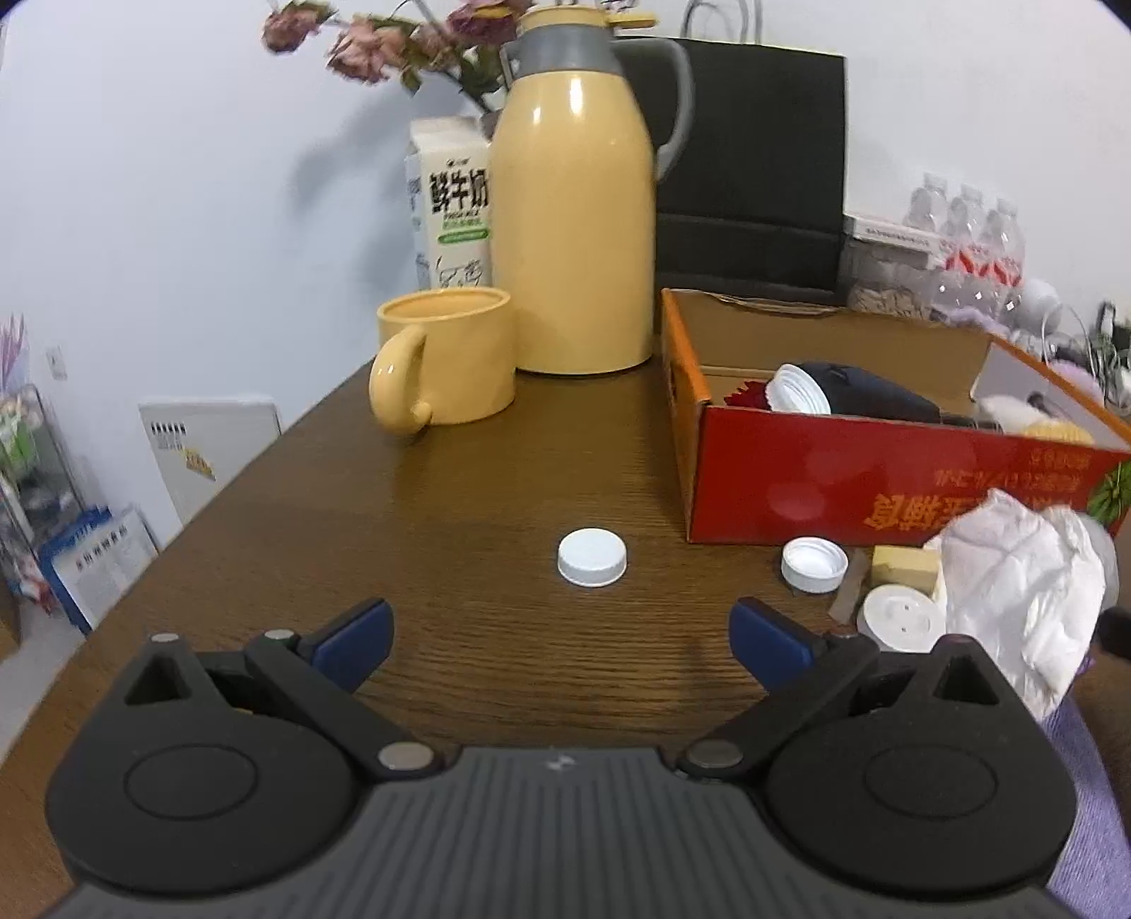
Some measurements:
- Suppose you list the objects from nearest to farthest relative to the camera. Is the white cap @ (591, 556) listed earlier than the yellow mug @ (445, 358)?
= yes
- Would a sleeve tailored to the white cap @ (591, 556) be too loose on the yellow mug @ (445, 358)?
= no
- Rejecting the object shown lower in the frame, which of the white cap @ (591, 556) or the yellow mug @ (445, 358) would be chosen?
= the yellow mug
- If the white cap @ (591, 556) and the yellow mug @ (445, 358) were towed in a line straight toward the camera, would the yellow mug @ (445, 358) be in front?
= no
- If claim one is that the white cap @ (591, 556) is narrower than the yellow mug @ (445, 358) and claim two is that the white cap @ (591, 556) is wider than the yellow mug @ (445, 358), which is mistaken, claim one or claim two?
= claim two
